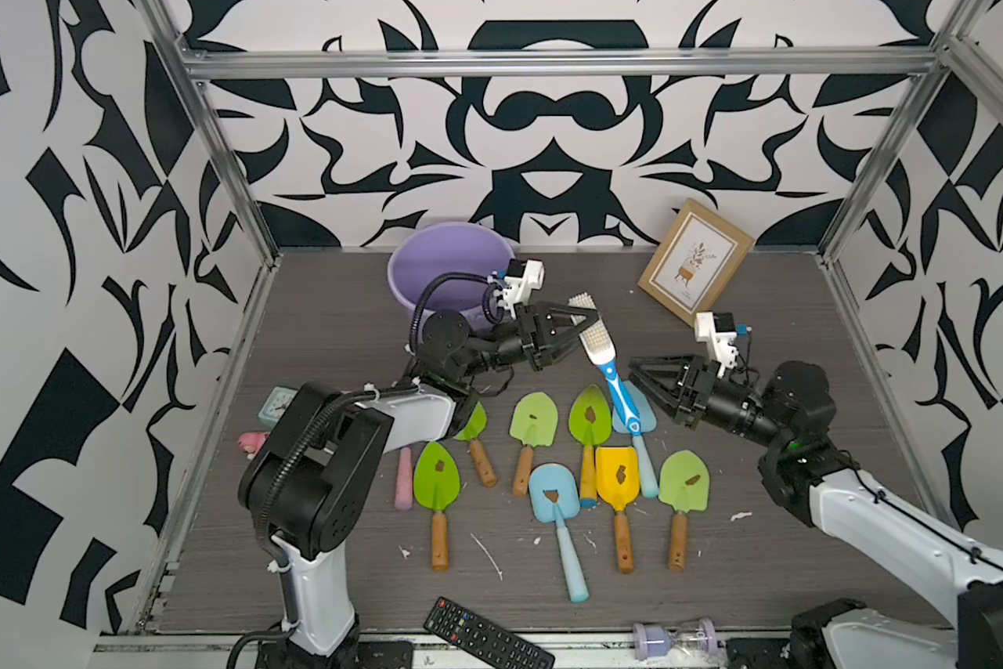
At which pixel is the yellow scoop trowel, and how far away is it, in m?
(618, 469), 0.924 m
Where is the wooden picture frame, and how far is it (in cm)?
(701, 255), 108.3 cm
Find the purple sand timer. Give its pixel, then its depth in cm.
(648, 641), 74.9 cm
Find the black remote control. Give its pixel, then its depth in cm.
(499, 648), 75.8 cm
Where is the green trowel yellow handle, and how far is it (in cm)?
(589, 413), 98.8 cm
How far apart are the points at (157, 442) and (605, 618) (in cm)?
71.7
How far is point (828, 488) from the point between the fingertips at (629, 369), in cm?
25.6
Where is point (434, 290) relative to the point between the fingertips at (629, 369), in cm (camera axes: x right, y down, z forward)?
-24.1, -9.8, -5.4
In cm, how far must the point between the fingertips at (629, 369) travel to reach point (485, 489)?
31.0
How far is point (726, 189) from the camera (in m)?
1.17
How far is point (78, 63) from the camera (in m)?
0.74
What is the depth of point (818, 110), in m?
1.03
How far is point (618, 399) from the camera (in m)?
0.75
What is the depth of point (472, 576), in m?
0.84
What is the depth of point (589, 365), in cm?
76.1
